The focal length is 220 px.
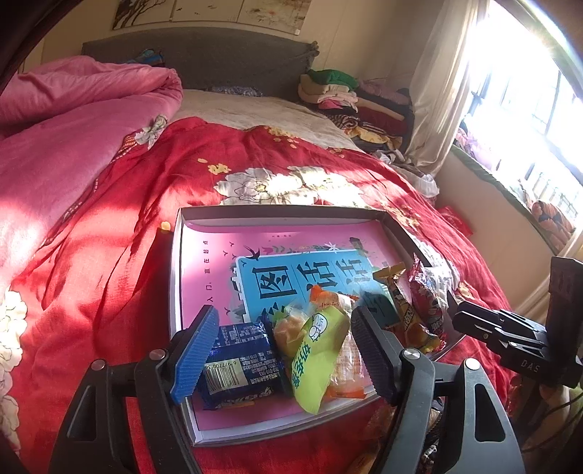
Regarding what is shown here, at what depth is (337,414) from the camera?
0.119 m

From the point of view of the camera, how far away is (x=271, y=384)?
13.7 cm

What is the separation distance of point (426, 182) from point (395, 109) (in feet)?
2.593

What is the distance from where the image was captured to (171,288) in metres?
0.162

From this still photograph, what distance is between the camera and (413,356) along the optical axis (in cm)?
6.9

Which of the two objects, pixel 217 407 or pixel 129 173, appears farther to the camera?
pixel 129 173

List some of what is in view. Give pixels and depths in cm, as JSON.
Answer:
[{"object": "tray", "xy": [176, 255], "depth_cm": 19.6}]

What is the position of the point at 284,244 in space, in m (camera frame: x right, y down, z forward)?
(-0.002, -0.007, 0.268)

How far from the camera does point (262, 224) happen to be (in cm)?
28.0

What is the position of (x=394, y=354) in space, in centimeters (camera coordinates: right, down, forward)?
(4.2, 4.1, 7.4)

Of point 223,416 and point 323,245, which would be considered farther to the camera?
point 323,245

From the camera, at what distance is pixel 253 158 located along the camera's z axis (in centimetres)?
43.9

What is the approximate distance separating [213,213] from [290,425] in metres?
0.224

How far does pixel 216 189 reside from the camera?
320 millimetres

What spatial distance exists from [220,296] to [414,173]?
1.511 meters

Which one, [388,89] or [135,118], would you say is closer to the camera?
[135,118]

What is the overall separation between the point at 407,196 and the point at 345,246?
0.352m

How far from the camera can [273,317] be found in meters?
0.189
